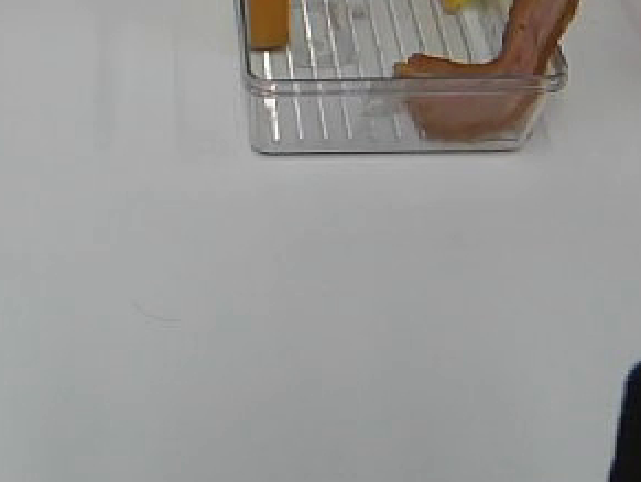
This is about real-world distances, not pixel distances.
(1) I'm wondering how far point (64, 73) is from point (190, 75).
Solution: Approx. 5.9cm.
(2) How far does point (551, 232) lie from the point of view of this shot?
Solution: Approx. 46.9cm.
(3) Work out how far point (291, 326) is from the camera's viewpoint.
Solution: Approx. 42.4cm.
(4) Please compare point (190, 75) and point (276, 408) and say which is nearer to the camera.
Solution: Point (276, 408).
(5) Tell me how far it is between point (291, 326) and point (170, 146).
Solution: Approx. 10.4cm.
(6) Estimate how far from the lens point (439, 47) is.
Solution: Approx. 53.2cm.
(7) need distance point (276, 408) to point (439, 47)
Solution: Approx. 21.5cm.
